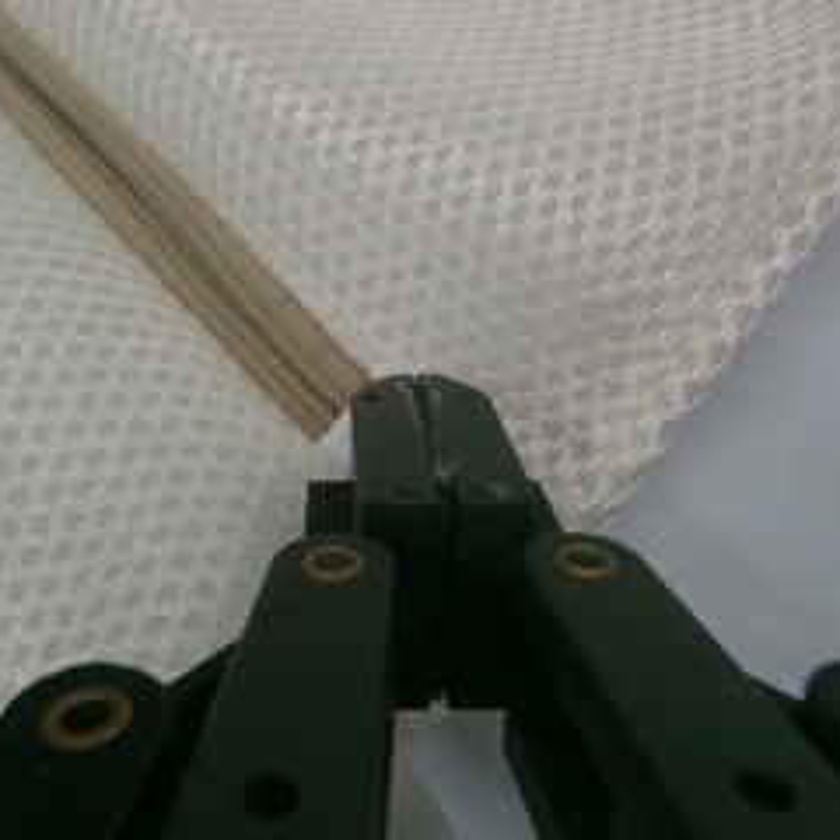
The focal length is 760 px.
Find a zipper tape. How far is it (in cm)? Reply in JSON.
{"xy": [159, 218], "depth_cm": 12.8}
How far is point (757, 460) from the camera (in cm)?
11.1
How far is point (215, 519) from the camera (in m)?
0.095
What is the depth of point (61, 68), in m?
0.159
